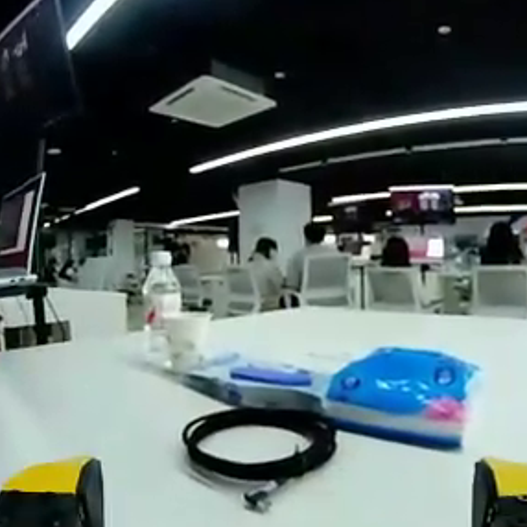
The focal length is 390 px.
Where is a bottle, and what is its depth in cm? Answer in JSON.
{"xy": [161, 290], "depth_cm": 58.9}
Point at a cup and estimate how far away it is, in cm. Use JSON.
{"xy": [185, 330], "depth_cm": 55.4}
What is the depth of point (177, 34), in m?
2.556
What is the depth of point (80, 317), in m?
2.119
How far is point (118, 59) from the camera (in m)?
2.794
